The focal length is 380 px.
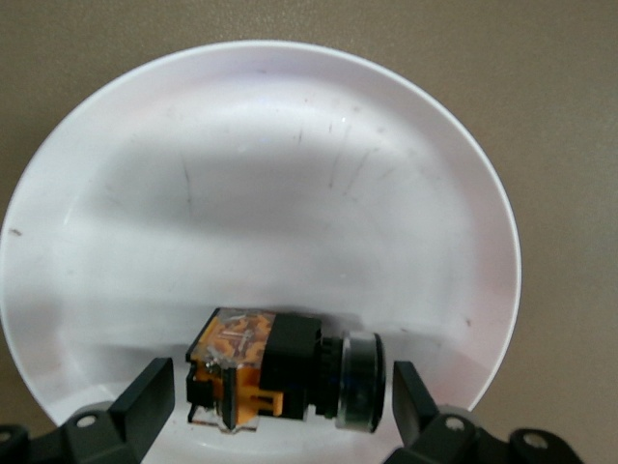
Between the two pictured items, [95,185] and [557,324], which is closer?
[95,185]

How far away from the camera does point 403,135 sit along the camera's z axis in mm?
134

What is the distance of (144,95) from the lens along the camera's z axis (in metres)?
0.113

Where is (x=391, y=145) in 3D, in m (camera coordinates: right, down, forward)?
(0.029, -0.032, 0.136)

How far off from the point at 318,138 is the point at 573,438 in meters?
0.202

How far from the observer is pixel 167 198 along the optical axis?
0.447 ft

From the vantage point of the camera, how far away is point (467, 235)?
144mm

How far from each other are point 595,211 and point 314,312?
0.410 feet

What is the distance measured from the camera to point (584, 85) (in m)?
0.139

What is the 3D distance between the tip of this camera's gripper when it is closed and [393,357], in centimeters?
4.8

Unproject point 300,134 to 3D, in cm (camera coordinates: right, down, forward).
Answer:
(-0.4, -3.5, 13.3)

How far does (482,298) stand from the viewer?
0.150m

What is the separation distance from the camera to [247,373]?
12.4cm

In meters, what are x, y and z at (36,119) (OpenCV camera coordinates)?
(-0.094, -0.039, 0.127)

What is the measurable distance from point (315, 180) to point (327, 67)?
0.040m

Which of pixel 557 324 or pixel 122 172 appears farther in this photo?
pixel 557 324

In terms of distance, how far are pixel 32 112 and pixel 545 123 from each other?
185 millimetres

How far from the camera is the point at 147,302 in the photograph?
148mm

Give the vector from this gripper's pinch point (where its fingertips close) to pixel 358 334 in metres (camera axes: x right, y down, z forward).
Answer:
(0.028, -0.022, -0.025)

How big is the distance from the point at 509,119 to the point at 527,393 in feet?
0.432

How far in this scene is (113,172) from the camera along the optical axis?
0.424ft

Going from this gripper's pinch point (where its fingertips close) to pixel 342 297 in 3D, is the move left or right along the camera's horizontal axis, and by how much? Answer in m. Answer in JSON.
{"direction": "right", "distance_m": 0.024}

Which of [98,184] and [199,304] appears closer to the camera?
[98,184]

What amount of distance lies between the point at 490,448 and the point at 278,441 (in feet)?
0.334

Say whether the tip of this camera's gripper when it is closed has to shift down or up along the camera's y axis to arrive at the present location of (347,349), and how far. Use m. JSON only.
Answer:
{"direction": "up", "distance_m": 0.019}
